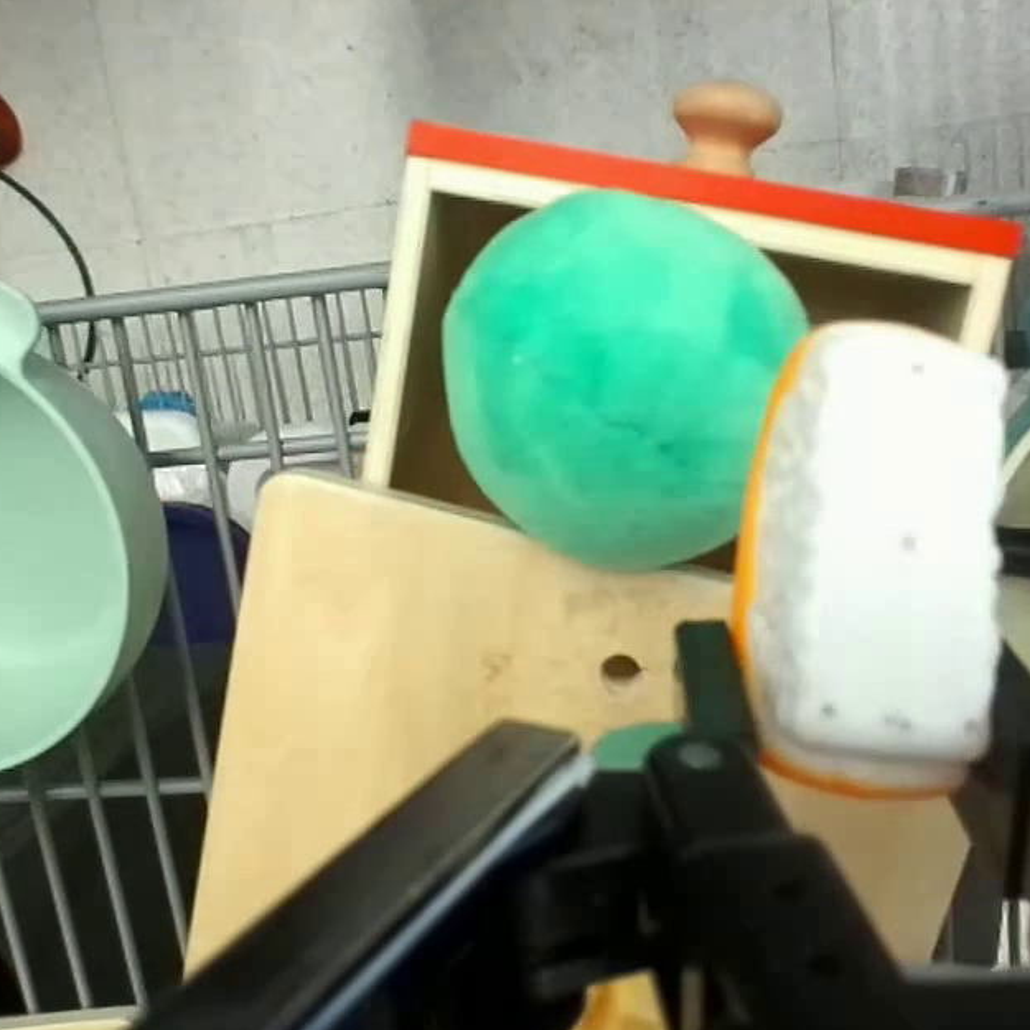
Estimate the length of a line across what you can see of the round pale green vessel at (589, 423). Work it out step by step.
True size ≈ 6.0 cm
Opposite edges: (547, 543), (668, 203)
Size in the image = sqrt((668 - 547)^2 + (543 - 203)^2) = 361 px
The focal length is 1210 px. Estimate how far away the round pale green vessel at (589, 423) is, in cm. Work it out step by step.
Depth = focal length * true size / size in the image = 1210 * 6.0 / 361 = 20.1 cm
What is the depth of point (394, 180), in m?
1.011
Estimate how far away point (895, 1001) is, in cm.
8.4
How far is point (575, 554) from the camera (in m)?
0.214
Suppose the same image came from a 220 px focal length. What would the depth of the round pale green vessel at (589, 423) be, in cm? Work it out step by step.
Depth = focal length * true size / size in the image = 220 * 6.0 / 361 = 3.7 cm
